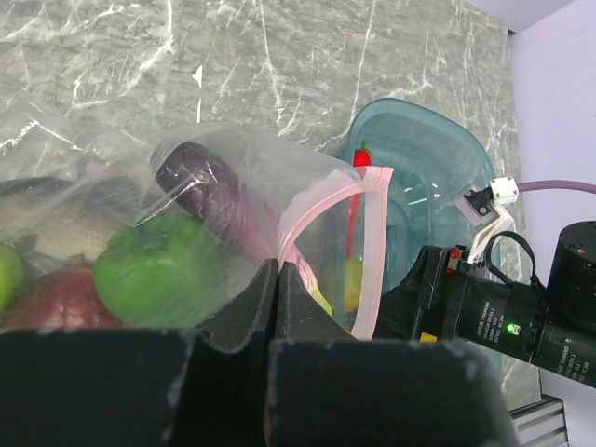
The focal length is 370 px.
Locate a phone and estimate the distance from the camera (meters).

Not in this picture.

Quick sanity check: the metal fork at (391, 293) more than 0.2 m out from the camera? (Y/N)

Not in this picture.

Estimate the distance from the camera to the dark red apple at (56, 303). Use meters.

0.247 m.

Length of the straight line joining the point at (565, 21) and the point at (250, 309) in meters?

0.860 m.

